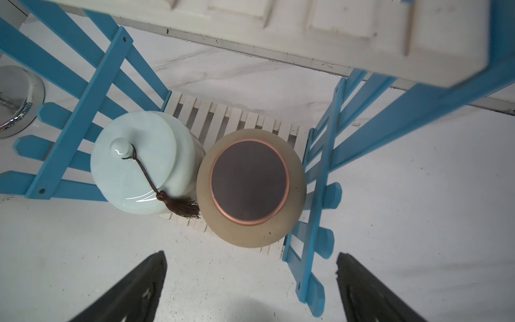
How wide must the gripper open to fit around the lid at (140, 129)? Use a full sentence.
The true width of the lid at (140, 129) is 9 cm.
Work out how far the lid at (140, 129) is from the camera's viewpoint. Use a full sentence.
The lid at (140, 129) has a depth from the camera of 20 cm.
